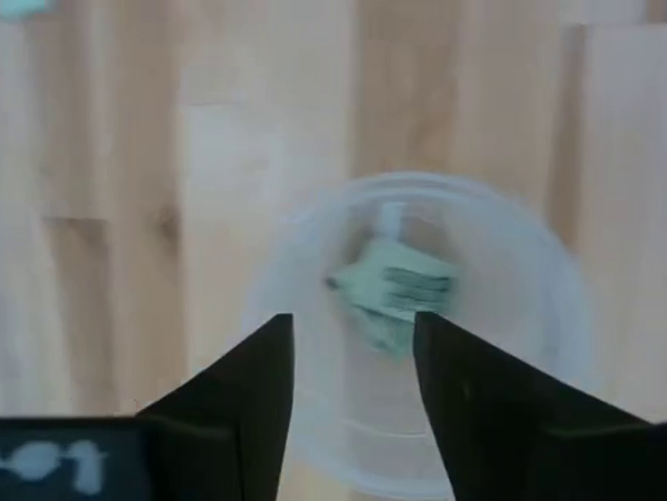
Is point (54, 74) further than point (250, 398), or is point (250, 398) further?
point (54, 74)

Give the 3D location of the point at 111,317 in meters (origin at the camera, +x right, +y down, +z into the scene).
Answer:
(-0.126, 0.038, 0.249)

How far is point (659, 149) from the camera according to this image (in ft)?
0.65

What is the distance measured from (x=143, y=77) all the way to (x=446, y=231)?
16.7 cm

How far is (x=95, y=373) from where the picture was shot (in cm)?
25.7

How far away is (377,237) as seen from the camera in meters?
0.22

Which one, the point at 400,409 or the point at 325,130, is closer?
the point at 325,130

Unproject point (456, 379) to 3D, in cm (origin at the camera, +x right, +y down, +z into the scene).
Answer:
(2.2, 2.3, 8.2)

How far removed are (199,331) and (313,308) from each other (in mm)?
66

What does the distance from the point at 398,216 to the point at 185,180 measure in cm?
10.9

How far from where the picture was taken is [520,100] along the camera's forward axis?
0.663 ft

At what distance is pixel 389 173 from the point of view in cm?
21.5

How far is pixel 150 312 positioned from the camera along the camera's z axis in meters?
0.24

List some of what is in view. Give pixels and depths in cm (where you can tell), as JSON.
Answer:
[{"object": "clear cup", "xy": [481, 299]}, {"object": "light green sachet", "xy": [391, 284], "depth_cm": 21.9}]

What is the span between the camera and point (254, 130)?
21.9cm

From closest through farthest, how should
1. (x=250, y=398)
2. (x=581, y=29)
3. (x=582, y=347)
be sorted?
(x=250, y=398) → (x=581, y=29) → (x=582, y=347)

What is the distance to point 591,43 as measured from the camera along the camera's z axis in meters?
0.19

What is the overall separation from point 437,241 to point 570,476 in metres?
0.17
